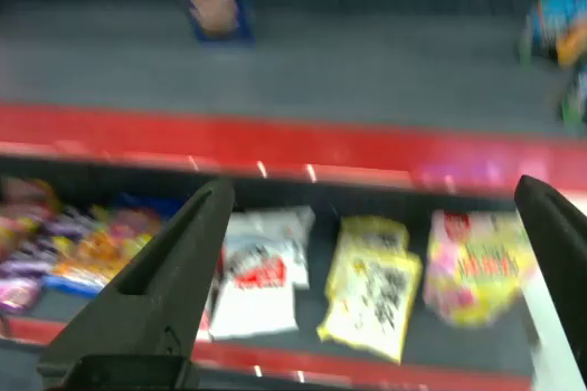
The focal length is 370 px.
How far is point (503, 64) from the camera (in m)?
0.37
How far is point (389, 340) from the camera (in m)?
0.57
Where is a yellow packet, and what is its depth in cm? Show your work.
Location: (366, 320)
Edge pixels: (338, 288), (411, 310)
Span in the image = sqrt((411 - 338)^2 + (310 - 288)^2) = 76 px
Actual span: about 12.4 cm
Depth = focal length * actual span / span in the image = 370 * 12.4 / 76 = 60.4 cm
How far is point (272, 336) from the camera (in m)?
0.58
